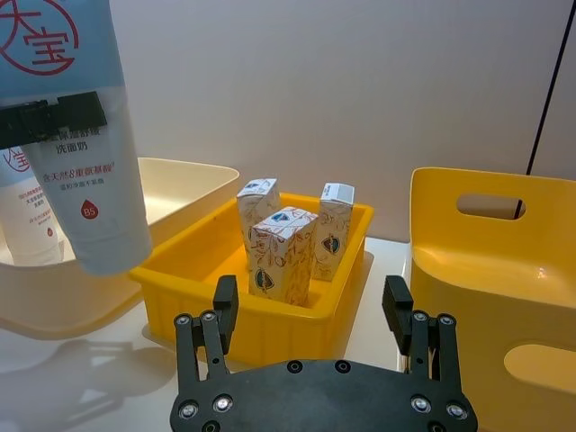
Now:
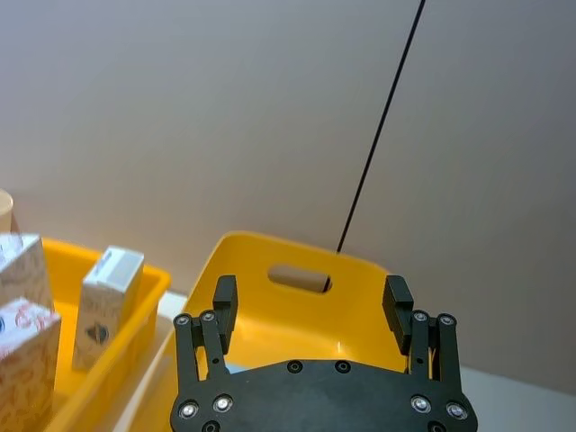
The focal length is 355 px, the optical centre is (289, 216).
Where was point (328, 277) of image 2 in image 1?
[518, 202]
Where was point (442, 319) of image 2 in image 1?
on the gripper
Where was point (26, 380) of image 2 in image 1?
[302, 260]
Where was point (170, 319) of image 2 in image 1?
[370, 252]
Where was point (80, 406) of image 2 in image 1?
[347, 272]
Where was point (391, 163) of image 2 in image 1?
out of view
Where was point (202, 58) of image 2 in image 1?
[379, 20]
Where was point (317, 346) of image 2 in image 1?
[515, 271]
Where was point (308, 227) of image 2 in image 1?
[492, 154]
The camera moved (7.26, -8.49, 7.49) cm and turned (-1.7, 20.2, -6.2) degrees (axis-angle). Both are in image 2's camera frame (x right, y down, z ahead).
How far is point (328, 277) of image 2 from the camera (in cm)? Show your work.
Match in image 1: (518, 202)
Lens distortion: small
Without the rotation = (518, 202) rotated by (1.7, -20.2, 6.2) degrees = (369, 209)
Parallax in y = 209 - 277 = -68 px
Pixels from centre = 209 - 216 = -7 px
Depth = (focal length · move down - pixels from centre · move ahead) / parallax = (355 · (-8.49) - (-7) · 7.49) / (-68) = (-3013.95 - (-52.43)) / (-68) = -2961.52 / (-68) = 43.6 cm
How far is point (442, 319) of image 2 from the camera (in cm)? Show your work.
Match in image 1: it moves with the camera, so can't triangulate
Estimated depth ≈ 14.5 cm
